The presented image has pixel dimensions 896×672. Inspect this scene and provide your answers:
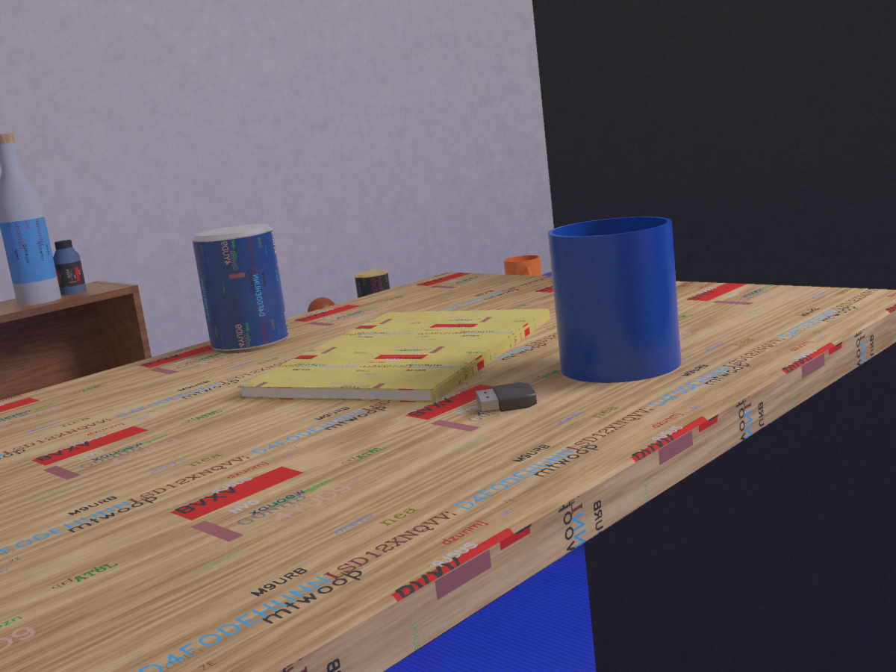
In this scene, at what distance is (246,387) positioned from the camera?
75.7 centimetres

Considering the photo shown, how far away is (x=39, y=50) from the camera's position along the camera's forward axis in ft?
11.708

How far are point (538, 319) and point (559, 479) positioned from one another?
36.2cm

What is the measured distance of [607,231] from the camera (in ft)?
2.439

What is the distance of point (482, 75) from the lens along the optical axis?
16.648 feet

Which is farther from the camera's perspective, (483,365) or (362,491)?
(483,365)

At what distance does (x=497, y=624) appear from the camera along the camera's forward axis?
1890 millimetres

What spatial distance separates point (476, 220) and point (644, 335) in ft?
14.740

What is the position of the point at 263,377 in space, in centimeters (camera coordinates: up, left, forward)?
(-3.2, 14.4, 77.8)

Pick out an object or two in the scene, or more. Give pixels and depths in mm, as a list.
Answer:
- mug (615, 299): 671 mm
- book (399, 357): 789 mm

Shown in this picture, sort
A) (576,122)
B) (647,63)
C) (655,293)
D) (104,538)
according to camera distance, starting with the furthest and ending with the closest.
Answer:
(576,122)
(647,63)
(655,293)
(104,538)

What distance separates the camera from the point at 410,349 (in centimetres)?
81.2

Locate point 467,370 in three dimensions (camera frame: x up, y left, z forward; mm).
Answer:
(-26, -14, 739)

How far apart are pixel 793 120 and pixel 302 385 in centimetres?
67.9

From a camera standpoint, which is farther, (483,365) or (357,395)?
(483,365)

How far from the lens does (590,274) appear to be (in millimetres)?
672

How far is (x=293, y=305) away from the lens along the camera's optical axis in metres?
4.404

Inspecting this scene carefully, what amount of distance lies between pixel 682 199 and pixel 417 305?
0.399 meters
